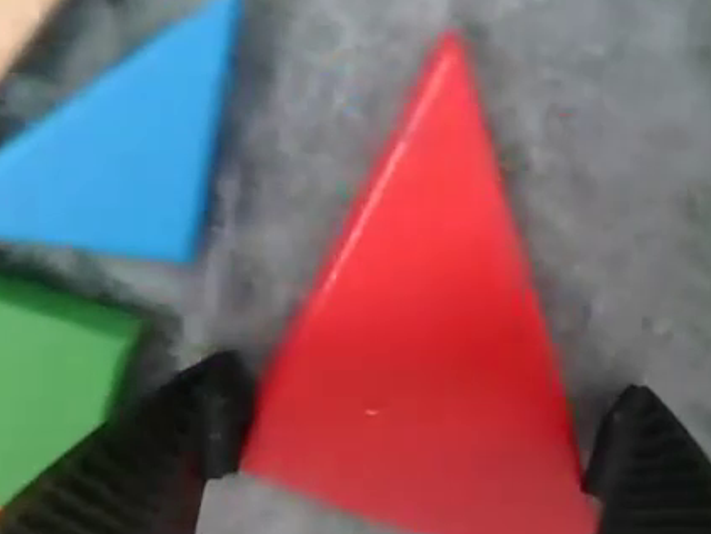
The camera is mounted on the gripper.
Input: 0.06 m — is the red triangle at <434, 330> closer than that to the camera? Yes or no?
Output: no
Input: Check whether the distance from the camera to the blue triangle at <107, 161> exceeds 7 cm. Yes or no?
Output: yes
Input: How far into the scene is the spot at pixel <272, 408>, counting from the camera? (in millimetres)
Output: 112 mm
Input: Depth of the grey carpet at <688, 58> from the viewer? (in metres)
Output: 0.102 m
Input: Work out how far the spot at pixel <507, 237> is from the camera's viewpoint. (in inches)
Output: 4.0 in
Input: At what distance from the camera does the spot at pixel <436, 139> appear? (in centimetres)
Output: 9.4 cm
